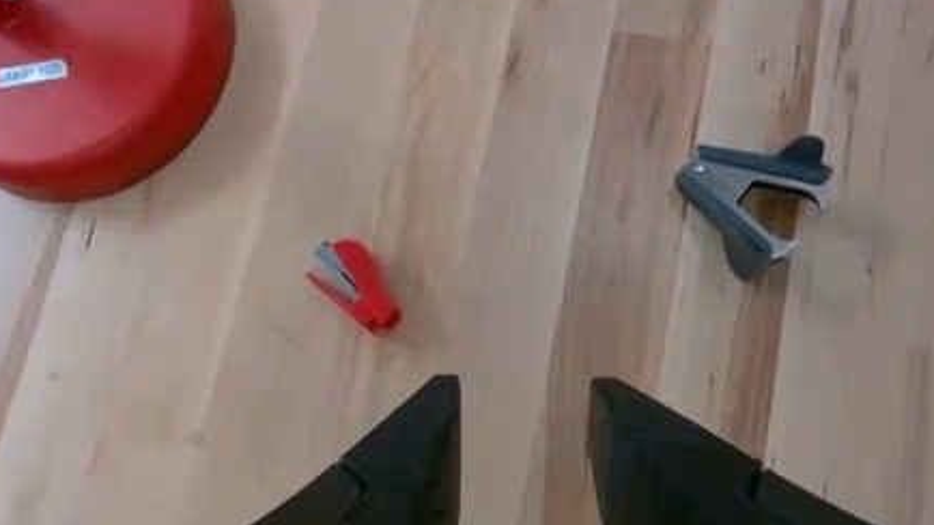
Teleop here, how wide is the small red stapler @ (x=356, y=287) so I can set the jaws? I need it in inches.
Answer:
About 1 inch across.
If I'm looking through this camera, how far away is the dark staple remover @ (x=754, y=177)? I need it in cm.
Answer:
I'd say 27 centimetres.
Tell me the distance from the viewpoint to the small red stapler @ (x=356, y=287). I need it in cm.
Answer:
Close to 28 centimetres.
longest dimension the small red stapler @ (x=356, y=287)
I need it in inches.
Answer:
I'd say 2 inches.
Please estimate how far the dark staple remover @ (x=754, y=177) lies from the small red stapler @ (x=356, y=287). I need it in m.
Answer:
I'd say 0.16 metres.
